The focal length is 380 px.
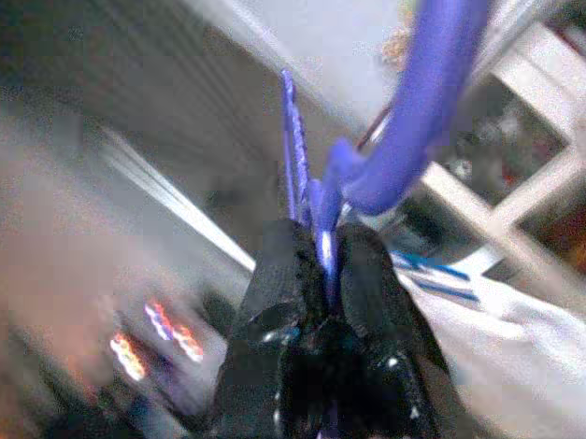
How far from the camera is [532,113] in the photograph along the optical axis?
0.845 m

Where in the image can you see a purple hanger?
[423, 108]

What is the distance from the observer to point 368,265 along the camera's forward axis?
0.238 ft

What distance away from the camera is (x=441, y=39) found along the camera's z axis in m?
0.061

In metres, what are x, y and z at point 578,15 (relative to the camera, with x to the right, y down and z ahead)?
(0.583, -0.418, 0.769)

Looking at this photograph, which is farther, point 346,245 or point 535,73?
point 535,73

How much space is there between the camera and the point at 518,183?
92.3cm

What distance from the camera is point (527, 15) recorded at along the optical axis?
781mm

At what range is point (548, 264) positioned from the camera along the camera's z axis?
980 mm

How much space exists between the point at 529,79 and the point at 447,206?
13.42 inches

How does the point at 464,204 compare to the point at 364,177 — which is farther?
the point at 464,204

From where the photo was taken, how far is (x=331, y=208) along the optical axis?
0.079m

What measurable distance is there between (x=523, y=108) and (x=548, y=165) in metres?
0.150

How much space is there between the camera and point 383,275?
71mm

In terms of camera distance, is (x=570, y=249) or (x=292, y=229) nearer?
(x=292, y=229)

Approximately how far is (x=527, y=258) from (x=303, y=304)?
1107mm

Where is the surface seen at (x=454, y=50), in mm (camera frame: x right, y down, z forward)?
(26, -28, 61)

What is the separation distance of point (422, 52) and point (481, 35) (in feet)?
0.040
